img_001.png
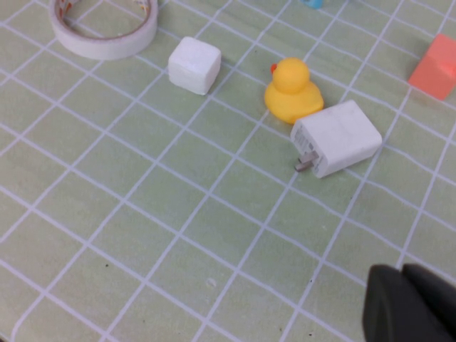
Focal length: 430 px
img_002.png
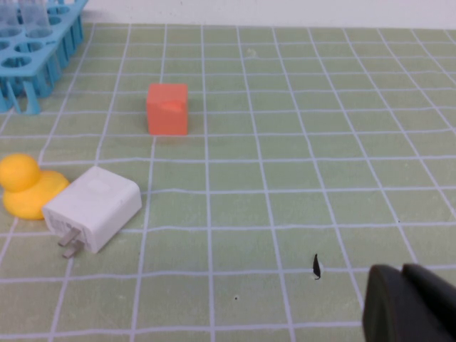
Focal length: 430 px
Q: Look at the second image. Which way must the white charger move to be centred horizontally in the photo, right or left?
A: right
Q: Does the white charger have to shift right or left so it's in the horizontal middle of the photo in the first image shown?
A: left
